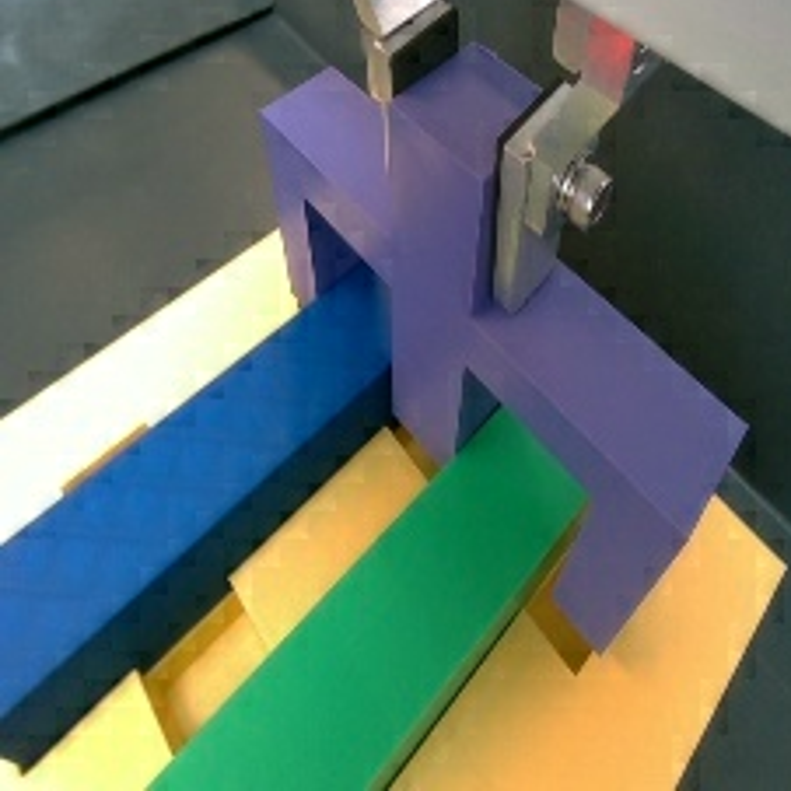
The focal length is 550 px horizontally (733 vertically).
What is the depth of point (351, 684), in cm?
14.6
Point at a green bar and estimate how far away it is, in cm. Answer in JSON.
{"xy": [355, 687], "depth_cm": 14.5}
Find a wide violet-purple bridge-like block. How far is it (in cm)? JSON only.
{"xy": [652, 446], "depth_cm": 12.7}
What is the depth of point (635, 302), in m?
0.296
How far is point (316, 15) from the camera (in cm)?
41.6
